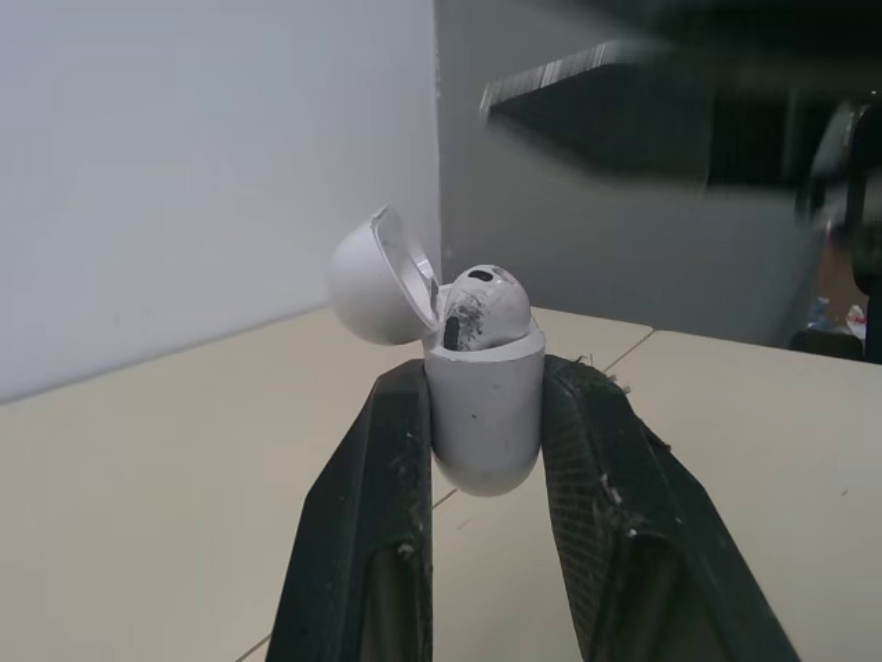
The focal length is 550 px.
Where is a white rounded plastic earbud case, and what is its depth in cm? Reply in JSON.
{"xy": [387, 297], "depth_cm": 7.8}
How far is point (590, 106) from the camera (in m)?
0.104
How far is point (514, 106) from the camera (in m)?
0.105
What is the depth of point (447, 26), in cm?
78.9
